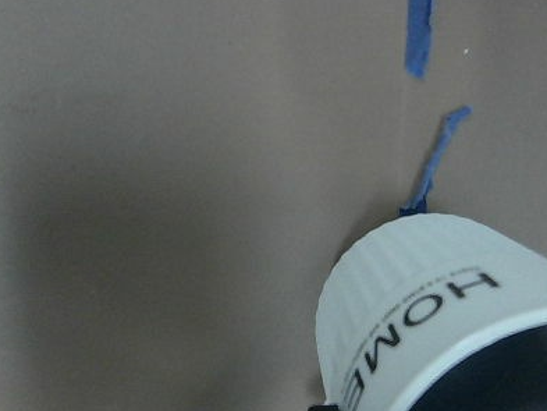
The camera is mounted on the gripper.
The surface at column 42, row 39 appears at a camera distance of 8.2 in.
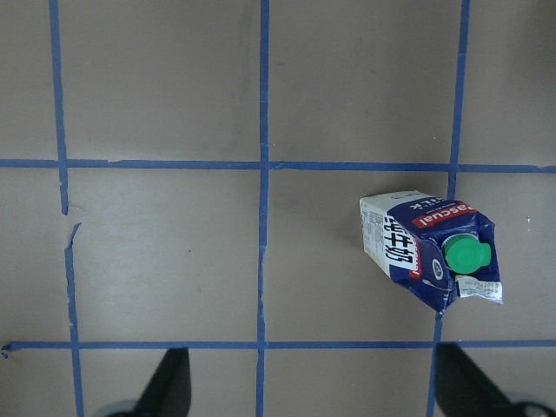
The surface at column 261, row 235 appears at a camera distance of 20.1 in.
